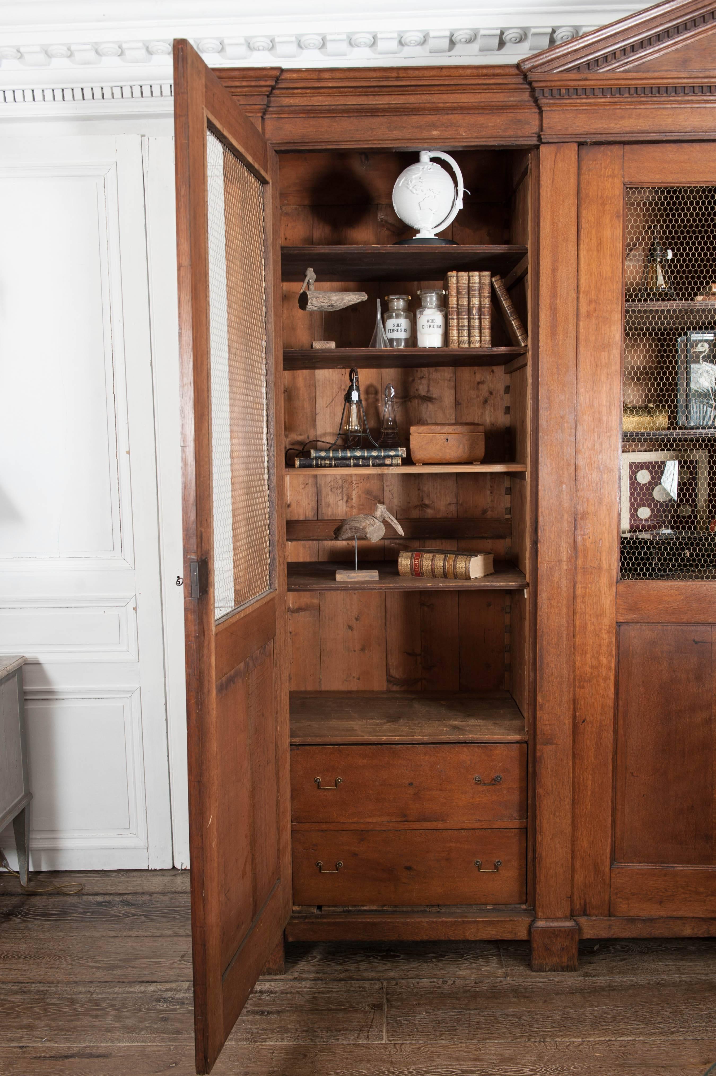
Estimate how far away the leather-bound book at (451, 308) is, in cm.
226.0
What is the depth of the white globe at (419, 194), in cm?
216.0
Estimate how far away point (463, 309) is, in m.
2.25
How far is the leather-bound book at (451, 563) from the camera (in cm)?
234.0
